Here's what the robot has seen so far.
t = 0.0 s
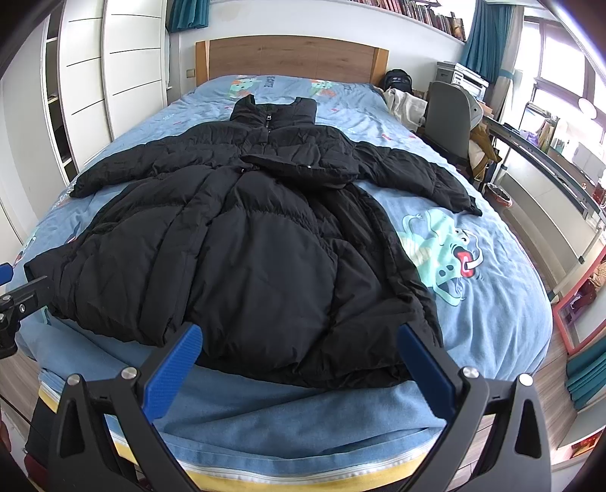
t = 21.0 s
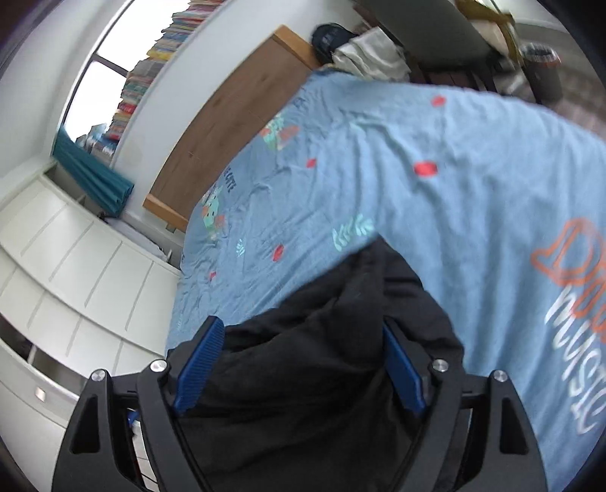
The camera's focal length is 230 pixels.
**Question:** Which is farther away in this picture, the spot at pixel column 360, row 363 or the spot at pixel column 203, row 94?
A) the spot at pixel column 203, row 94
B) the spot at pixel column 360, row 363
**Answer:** A

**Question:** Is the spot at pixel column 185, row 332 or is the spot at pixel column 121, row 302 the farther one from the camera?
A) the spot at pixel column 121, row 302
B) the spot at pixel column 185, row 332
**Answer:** A

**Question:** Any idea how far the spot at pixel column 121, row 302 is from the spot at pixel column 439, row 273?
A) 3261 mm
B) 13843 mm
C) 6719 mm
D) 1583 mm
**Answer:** D

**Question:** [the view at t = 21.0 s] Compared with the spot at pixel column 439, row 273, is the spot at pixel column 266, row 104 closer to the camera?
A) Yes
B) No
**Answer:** B

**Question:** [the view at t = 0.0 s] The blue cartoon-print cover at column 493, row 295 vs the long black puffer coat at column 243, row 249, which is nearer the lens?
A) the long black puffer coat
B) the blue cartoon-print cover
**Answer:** A

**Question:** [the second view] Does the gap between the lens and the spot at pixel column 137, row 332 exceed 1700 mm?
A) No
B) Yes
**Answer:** A

